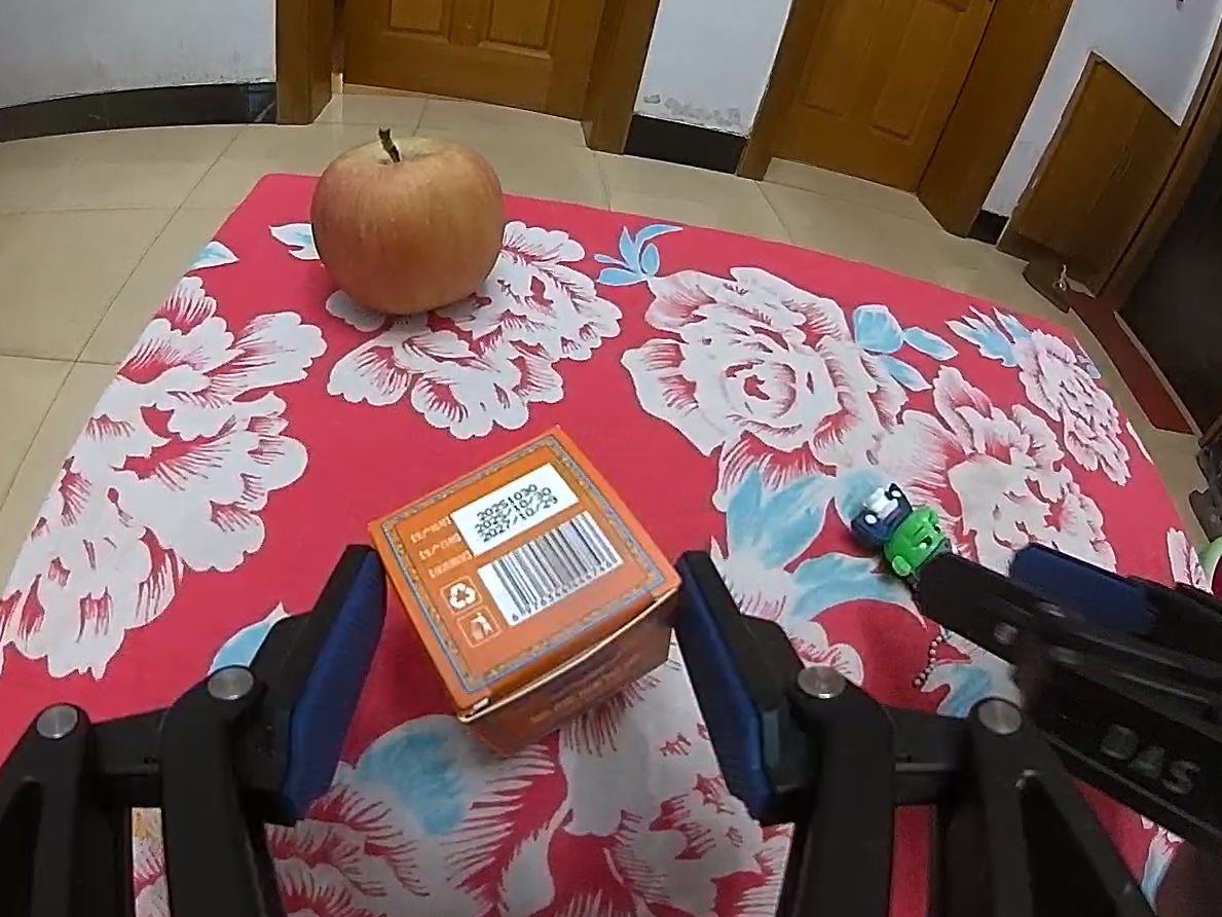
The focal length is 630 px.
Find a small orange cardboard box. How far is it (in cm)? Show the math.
Location: (528, 579)
Edge pixels: (425, 647), (644, 531)
Size in the image = sqrt((644 - 425)^2 + (647 - 531)^2) = 248 px
Real size ≈ 4.3 cm
Distance from the camera = focal length * real size / size in the image = 630 * 4.3 / 248 = 10.9 cm
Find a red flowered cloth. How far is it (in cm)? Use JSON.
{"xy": [585, 885], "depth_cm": 11.1}
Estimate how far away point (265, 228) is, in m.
0.266
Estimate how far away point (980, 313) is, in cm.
32.6
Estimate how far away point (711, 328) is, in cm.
25.9
